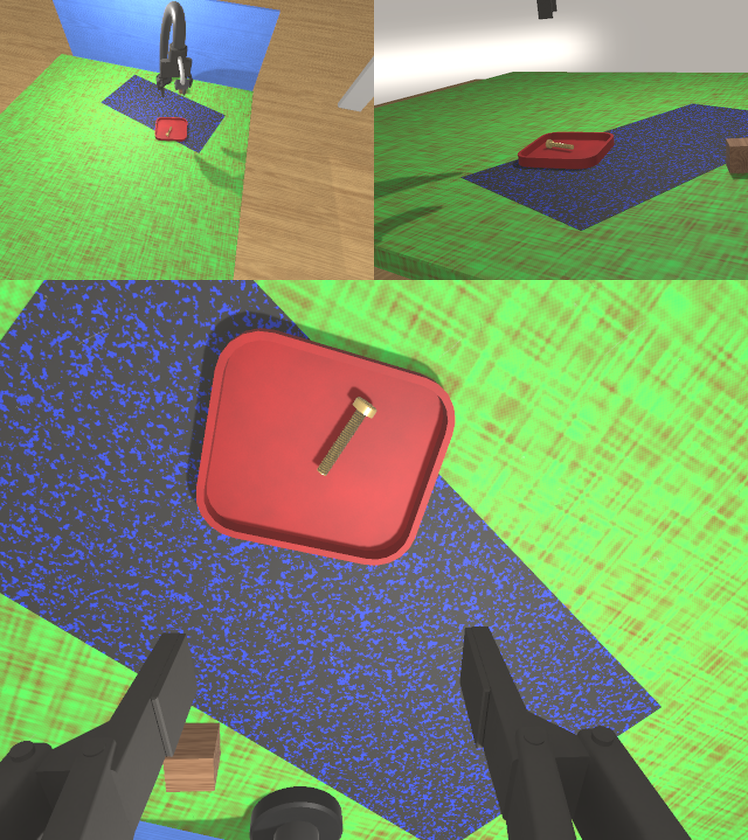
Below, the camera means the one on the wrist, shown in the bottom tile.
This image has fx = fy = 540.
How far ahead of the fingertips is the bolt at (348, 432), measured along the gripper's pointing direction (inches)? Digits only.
8.6

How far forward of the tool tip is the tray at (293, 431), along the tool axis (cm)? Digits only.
22.5

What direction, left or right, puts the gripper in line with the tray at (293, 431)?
left

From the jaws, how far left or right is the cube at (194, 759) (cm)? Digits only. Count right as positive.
-12.5

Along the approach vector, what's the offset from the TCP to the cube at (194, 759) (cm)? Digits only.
18.0

